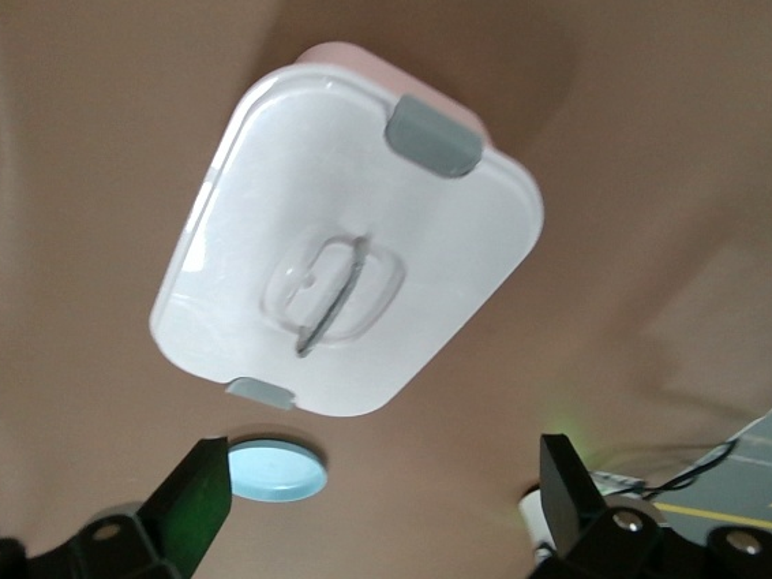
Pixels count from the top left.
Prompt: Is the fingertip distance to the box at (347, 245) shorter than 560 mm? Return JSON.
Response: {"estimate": true}

